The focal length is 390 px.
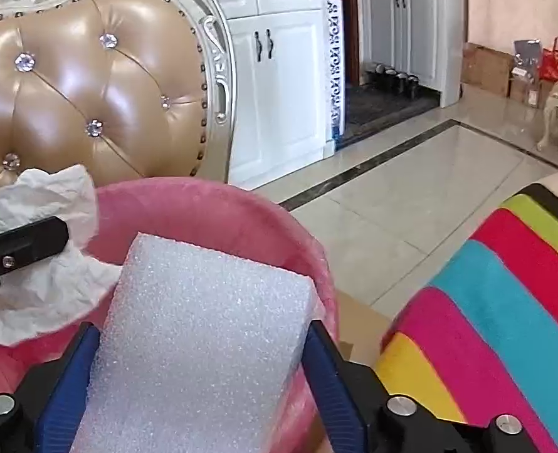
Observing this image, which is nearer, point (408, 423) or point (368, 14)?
point (408, 423)

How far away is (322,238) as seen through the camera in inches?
60.76

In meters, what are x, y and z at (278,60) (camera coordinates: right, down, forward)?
(0.018, -0.719, 1.582)

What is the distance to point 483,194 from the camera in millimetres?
1791

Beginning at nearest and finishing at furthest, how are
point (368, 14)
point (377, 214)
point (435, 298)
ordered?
1. point (435, 298)
2. point (377, 214)
3. point (368, 14)

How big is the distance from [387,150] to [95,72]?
195.9 cm

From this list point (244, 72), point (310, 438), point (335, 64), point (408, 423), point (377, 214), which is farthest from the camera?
point (335, 64)

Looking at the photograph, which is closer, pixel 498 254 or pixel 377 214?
pixel 498 254

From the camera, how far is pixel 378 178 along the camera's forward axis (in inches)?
75.43

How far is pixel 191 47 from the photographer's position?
0.556 meters

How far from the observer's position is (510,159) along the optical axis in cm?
212.8

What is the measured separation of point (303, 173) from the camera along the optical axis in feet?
6.433

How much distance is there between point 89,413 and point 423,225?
1658 millimetres

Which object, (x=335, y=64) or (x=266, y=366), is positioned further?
(x=335, y=64)

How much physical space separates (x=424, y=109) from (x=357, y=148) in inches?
37.56

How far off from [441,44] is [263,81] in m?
1.843

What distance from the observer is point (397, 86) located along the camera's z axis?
9.858 ft

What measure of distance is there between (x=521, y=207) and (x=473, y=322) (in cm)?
17.4

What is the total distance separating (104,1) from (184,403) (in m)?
0.566

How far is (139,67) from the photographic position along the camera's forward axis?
0.494 meters

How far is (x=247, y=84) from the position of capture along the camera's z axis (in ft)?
5.025

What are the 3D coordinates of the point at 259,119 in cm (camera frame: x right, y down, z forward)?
(-7.4, -46.7, 166.1)

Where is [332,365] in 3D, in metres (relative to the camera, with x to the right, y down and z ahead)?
(0.014, 0.034, 0.091)
